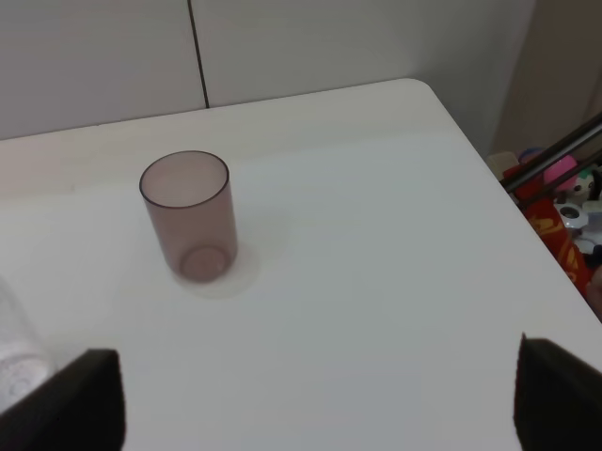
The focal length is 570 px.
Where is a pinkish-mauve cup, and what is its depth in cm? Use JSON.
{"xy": [190, 216], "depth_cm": 42.8}
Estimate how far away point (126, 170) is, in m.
0.600
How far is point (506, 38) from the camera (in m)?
0.726
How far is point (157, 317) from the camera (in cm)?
46.4
